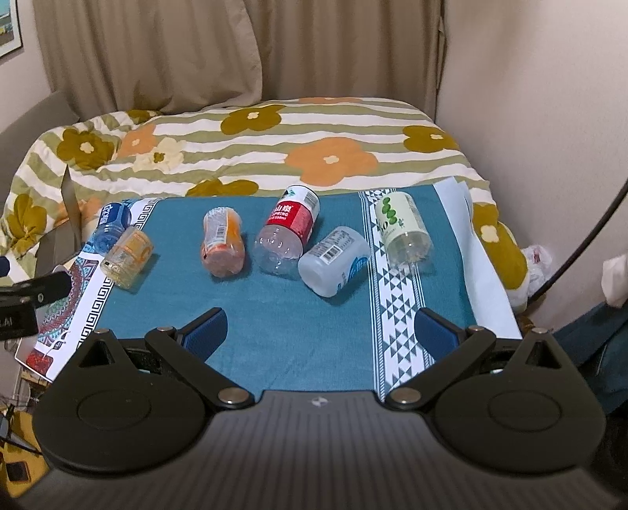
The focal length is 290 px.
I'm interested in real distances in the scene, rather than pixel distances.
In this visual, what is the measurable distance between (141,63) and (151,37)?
154 mm

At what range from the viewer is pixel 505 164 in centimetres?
82.4

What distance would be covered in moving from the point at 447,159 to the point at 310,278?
0.710m

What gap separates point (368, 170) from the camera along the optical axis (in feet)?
2.776

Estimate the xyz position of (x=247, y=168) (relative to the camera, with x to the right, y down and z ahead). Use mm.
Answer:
(-223, -235, 881)

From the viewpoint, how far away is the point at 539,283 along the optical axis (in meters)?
0.640

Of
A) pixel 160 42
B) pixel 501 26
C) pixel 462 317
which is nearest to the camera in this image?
pixel 462 317

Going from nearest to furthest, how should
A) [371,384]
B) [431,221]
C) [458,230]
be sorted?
1. [371,384]
2. [458,230]
3. [431,221]

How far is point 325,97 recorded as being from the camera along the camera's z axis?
1.364 metres

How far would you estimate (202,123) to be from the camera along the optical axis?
3.650 ft

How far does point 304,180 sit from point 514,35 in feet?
2.764

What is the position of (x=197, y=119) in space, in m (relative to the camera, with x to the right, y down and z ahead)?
(-0.536, -0.555, 1.141)

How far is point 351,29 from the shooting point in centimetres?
110.6

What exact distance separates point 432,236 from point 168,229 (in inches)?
16.88

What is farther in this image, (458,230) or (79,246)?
(79,246)

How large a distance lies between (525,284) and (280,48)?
4.526 feet

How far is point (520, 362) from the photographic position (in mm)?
61

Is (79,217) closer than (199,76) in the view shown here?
Yes

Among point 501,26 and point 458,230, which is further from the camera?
point 501,26

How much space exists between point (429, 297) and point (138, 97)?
5.642ft

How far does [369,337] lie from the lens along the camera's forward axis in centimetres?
32.0

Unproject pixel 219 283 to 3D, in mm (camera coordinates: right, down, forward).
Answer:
(-132, 53, 378)

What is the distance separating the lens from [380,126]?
1038 millimetres
